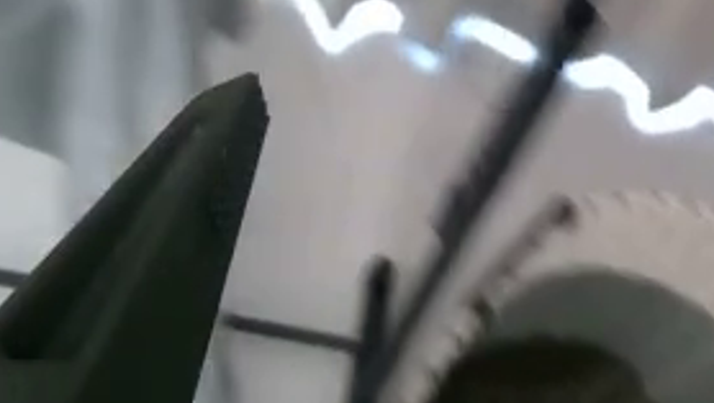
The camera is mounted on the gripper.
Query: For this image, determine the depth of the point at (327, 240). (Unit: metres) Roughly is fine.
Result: 1.2 metres, roughly.
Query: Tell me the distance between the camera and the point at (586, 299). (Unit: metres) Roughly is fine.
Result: The point at (586, 299) sits about 1.0 metres away.
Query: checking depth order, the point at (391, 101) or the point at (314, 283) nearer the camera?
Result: The point at (314, 283) sits closer.
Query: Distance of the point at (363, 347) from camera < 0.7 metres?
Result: No.
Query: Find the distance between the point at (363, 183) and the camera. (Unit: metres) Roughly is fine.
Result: The depth is 1.3 metres.
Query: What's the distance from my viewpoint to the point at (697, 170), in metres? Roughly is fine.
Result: About 1.4 metres.
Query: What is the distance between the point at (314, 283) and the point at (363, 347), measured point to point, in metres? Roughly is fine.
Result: About 0.1 metres.
